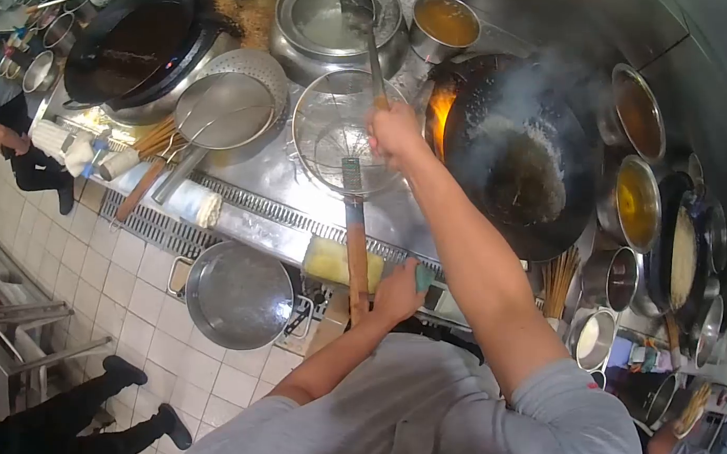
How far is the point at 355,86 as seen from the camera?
68.4cm

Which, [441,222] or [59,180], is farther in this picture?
[59,180]

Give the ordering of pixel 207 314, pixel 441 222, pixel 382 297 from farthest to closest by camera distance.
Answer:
pixel 207 314 > pixel 382 297 > pixel 441 222

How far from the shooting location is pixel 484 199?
28.02 inches

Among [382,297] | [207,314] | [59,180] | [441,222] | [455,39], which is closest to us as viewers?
[441,222]

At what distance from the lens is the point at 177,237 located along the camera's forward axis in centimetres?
140.2

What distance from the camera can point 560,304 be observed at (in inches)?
27.94

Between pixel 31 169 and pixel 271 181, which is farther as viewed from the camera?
pixel 31 169

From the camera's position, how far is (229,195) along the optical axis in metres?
0.753

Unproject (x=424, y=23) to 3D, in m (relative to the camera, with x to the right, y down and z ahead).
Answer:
(0.177, -0.520, 0.708)

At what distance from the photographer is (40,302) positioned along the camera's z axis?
116.8cm

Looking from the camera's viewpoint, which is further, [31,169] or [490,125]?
[31,169]

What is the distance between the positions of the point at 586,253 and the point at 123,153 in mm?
1244

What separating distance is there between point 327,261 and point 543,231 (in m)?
0.534

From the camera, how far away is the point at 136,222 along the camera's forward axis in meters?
1.370

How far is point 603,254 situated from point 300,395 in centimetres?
84.0

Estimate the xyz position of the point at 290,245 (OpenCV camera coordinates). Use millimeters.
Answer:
(-163, 42, 707)

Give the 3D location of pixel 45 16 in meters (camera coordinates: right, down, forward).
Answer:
(-1.235, -0.833, 0.579)

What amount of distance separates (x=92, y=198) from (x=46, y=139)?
886 mm

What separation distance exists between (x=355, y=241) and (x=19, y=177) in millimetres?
1658

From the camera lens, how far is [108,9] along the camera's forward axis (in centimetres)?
61.5

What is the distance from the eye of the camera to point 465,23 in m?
0.725

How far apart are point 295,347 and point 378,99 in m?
1.251
